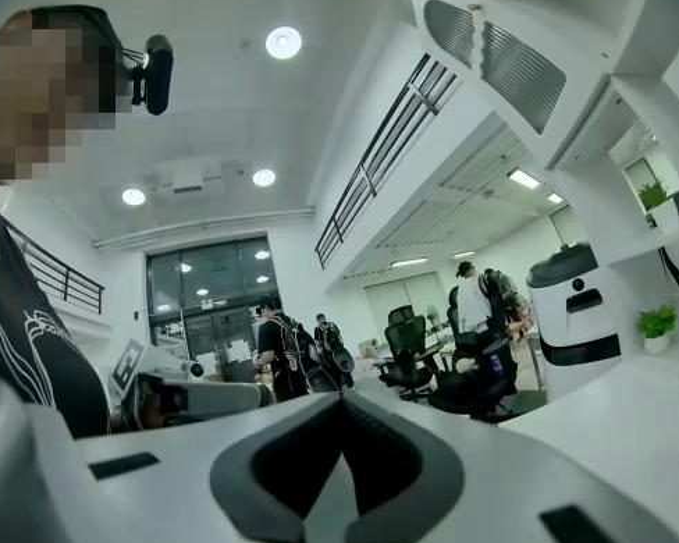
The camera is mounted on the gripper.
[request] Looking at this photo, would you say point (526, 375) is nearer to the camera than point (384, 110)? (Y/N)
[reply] Y
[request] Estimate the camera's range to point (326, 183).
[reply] Roughly 4.91 metres from the viewpoint.
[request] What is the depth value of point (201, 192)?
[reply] Its depth is about 4.41 metres.
